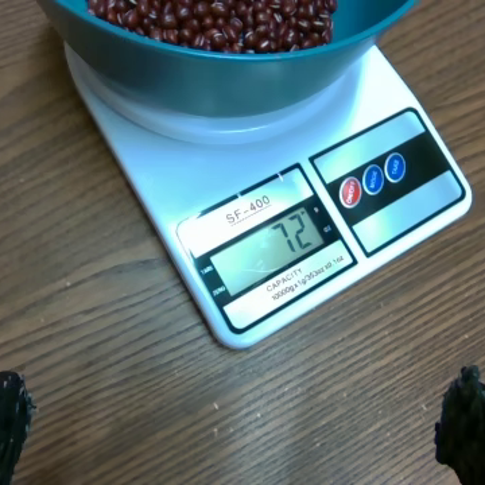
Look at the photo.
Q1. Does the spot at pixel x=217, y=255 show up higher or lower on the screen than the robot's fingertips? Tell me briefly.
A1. In the 2D image, the spot at pixel x=217, y=255 appears higher than the robot's fingertips.

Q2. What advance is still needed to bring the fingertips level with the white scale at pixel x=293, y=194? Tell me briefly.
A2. I'd say 4.9 in.

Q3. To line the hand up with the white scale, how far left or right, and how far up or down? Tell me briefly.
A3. Shift 0.9 in right and 0.1 in up.

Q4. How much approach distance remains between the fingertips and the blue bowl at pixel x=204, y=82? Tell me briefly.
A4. 3.2 in forward.

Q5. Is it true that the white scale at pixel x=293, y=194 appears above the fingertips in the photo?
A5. Yes.

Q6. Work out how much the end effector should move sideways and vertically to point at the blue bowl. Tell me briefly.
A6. Move the gripper 0.5 in left and 2.2 in up.

